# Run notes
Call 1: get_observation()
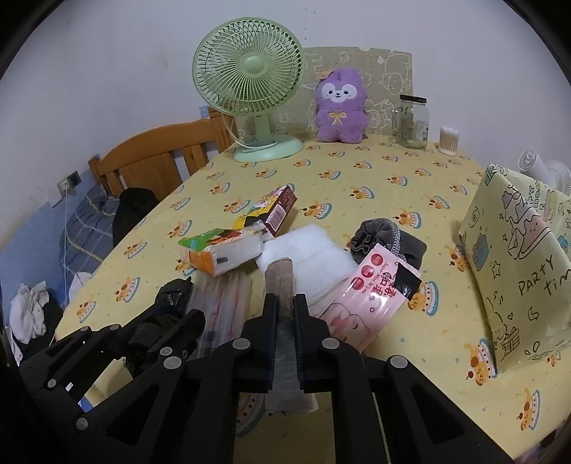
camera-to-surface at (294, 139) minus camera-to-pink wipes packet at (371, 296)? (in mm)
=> 366 millimeters
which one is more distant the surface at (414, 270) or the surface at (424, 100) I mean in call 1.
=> the surface at (424, 100)
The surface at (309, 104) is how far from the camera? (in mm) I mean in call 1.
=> 554 millimeters
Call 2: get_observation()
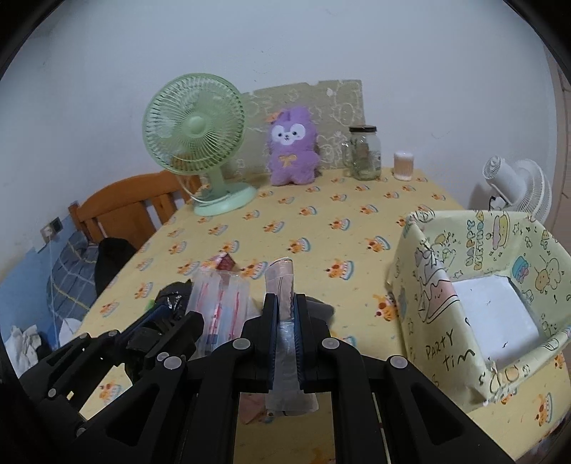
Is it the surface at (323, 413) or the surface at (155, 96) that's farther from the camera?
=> the surface at (155, 96)
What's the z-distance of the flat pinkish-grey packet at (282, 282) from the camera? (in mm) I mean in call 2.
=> 126 millimeters
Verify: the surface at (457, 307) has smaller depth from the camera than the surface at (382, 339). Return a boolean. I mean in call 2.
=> true
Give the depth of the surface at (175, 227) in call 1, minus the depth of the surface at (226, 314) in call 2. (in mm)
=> 148 millimeters
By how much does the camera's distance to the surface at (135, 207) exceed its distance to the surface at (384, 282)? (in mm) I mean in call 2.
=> 525 millimeters
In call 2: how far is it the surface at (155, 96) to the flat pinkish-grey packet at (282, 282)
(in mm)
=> 425 millimeters
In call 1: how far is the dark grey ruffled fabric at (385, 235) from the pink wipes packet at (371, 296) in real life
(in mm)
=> 46 millimeters
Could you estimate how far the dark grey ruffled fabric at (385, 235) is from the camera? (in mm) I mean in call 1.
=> 148 millimeters
